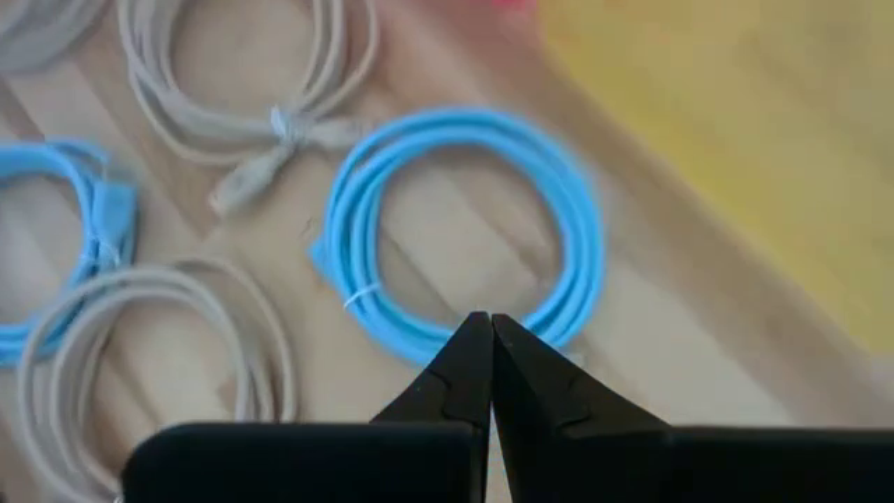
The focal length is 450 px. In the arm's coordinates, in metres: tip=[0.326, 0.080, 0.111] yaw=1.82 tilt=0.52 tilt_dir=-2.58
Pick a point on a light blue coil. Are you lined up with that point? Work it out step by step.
Light blue coil: at (433, 130)
Spot straight below the gripper: (512, 323)
Error right in the picture: about -0.039 m
Error up in the picture: about 0.100 m
Picture right, in the arm's axes = (cos(yaw), sin(yaw)) = (cos(1.82), sin(1.82)) = (-0.247, 0.969)
Picture up, in the arm's axes = (-sin(yaw), cos(yaw)) = (-0.969, -0.247)
Move = error right * picture right + error up * picture up = -0.039 * (-0.247, 0.969) + 0.100 * (-0.969, -0.247) = (-0.087, -0.062) m
New position = tip + move = (0.326, 0.080) + (-0.087, -0.062) = (0.239, 0.018) m
Length of the move = sqrt((-0.087)^2 + (-0.062)^2) = 0.107 m
Lined up (within 0.02 m)? 0.107 >= 0.02, so no
